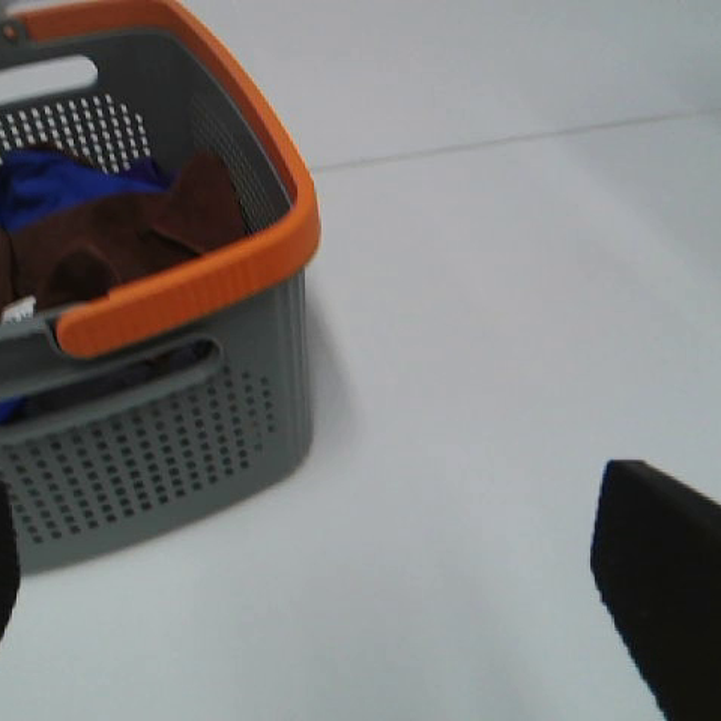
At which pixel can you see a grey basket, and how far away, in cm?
column 168, row 436, 39.9 centimeters
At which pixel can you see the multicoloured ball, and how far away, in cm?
I don't see a multicoloured ball.
